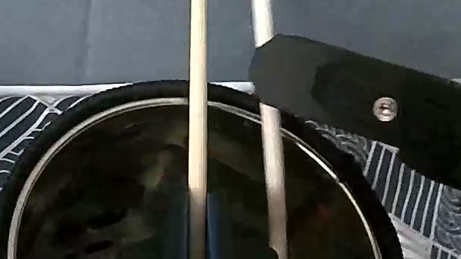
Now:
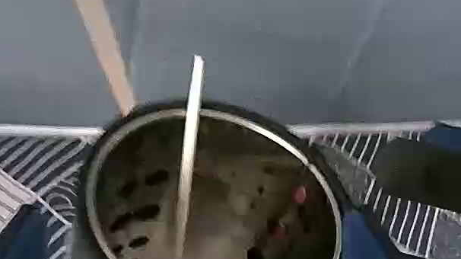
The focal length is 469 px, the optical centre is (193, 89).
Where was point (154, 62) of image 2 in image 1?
[123, 5]
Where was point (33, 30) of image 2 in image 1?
out of view
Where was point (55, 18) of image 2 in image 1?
out of view
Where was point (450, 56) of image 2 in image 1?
out of view
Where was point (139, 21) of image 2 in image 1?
out of view
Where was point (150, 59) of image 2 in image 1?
[118, 2]
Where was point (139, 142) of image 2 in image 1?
[93, 150]
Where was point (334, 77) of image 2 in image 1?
[334, 27]
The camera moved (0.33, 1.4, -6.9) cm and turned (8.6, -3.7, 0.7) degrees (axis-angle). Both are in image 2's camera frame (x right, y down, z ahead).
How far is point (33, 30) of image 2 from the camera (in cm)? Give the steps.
Same point in image 1: out of view, so can't triangulate
Depth by eye: about 31.7 cm
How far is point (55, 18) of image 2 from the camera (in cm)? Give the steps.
Same point in image 1: out of view, so can't triangulate
Depth by eye: about 31.5 cm
